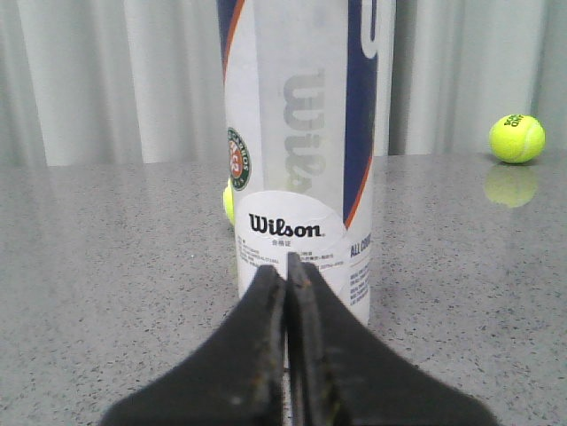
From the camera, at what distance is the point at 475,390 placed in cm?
21.9

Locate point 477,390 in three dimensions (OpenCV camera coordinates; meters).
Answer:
(0.097, 0.098, 0.219)

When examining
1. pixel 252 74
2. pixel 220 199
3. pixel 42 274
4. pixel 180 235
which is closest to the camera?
pixel 252 74

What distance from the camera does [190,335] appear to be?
0.27 metres

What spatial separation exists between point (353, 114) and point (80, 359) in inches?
8.05

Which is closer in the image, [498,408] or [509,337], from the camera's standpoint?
[498,408]

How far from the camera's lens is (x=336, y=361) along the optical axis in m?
0.07

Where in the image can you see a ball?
(229, 202)

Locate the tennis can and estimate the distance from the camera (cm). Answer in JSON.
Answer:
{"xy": [301, 151], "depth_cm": 18.9}

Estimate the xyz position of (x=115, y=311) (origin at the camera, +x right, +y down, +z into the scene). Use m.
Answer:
(-0.113, 0.080, 0.294)

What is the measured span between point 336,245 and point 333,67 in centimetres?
8.1

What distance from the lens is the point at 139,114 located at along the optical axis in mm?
634

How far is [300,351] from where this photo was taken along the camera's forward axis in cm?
8.7

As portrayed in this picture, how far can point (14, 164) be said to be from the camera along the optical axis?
0.68m

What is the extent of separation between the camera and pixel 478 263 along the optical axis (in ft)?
1.12

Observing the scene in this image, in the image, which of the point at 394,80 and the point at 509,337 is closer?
the point at 509,337

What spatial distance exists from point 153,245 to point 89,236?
0.237 ft

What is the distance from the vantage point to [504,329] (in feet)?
0.86

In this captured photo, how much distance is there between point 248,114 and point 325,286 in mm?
111
